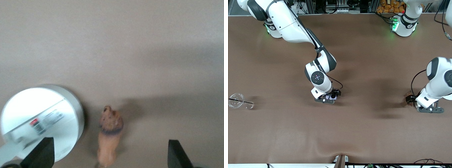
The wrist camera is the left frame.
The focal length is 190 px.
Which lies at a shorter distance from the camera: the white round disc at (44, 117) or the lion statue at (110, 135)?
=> lion statue
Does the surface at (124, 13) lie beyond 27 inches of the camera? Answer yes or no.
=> No
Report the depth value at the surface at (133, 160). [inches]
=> 12.7
